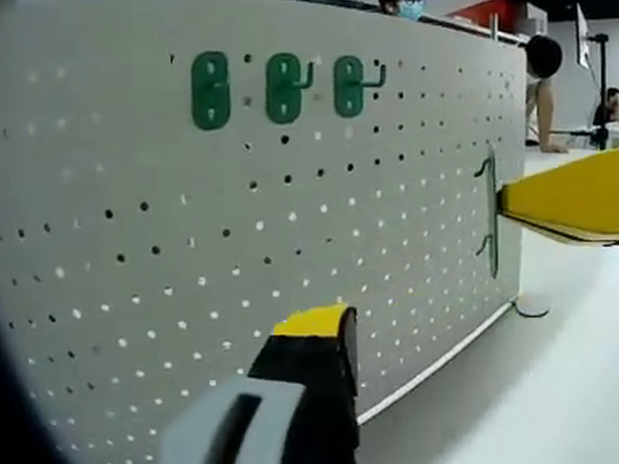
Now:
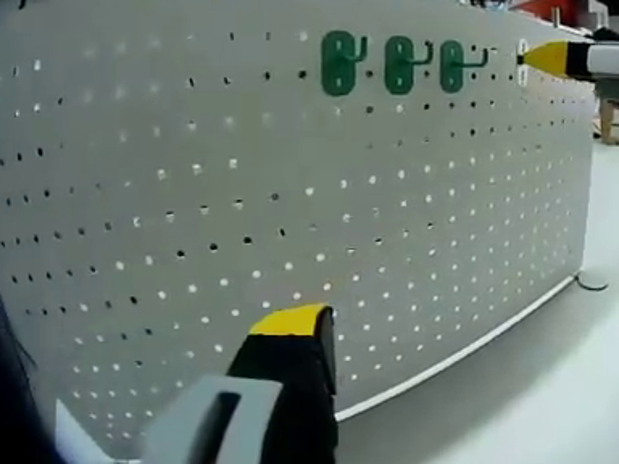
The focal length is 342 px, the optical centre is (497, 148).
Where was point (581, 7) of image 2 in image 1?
[519, 13]
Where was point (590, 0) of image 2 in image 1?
[530, 7]
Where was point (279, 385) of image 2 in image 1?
on the gripper
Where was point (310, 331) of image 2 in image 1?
on the gripper
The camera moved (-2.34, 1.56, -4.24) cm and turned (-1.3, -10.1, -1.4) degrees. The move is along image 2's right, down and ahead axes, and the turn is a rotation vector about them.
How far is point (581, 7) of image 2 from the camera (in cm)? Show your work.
In image 1: (519, 13)
Lens distortion: too large to triangulate
Depth by eye: about 448.1 cm
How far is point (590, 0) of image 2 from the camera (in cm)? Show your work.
In image 1: (530, 7)
Lens distortion: too large to triangulate
Depth by eye: about 447.7 cm
